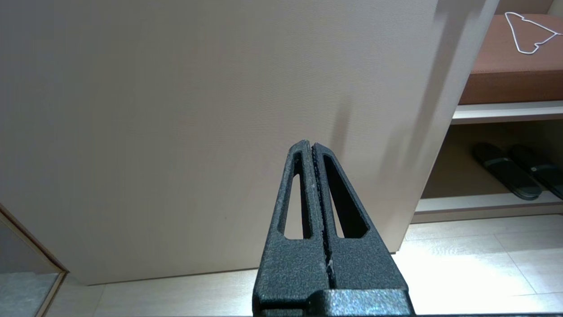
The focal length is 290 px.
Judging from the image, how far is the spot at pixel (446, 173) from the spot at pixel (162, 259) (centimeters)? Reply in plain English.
approx 97.5 cm

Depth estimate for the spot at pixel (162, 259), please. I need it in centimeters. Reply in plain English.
Somewhere near 78.9 cm.

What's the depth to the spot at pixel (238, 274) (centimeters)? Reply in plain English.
Its depth is about 83.0 cm.

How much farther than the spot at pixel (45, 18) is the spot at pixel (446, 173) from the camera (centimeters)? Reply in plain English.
The gap is 63.5 cm.

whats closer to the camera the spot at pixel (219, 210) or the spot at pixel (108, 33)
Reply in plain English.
The spot at pixel (108, 33) is closer to the camera.

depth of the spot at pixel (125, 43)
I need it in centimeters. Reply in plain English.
Looks like 43.2 cm.

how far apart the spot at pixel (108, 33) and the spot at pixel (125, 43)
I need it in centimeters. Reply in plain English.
It's about 2.5 cm.

